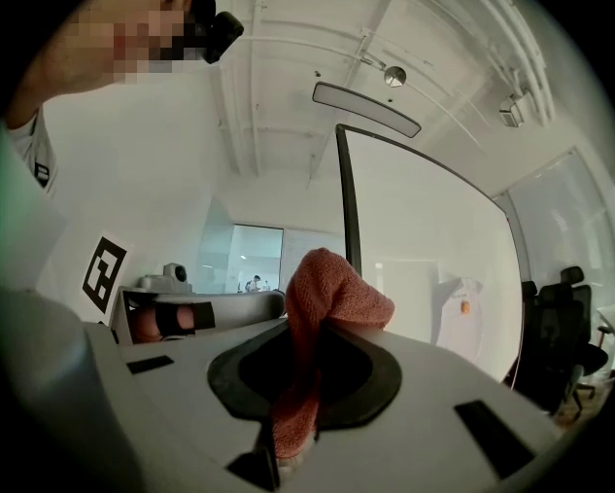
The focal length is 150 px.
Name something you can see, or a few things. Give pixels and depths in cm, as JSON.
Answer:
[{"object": "cloth", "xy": [329, 289], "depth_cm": 9.4}]

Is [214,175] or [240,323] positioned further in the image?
[214,175]

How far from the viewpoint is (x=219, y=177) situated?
2072 mm

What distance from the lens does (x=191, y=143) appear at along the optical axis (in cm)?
119.4

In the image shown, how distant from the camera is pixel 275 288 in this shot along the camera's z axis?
2.50 meters

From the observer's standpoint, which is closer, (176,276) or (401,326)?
(176,276)

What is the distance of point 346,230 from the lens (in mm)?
224

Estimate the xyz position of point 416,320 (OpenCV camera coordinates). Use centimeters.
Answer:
(17.6, 12.0, 19.2)

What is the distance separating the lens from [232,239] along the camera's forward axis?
8.190 feet

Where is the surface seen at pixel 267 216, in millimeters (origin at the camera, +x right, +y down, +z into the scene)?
(-723, -547, 2581)

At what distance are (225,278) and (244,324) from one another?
2.73 metres

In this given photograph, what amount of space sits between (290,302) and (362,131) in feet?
1.37

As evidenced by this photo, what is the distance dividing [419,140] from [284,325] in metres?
3.25

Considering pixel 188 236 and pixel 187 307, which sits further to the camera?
pixel 188 236

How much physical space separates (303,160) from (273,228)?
1.41 m

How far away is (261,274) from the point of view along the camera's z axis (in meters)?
2.50

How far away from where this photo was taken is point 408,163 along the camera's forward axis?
29.9cm

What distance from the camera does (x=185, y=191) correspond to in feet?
4.13
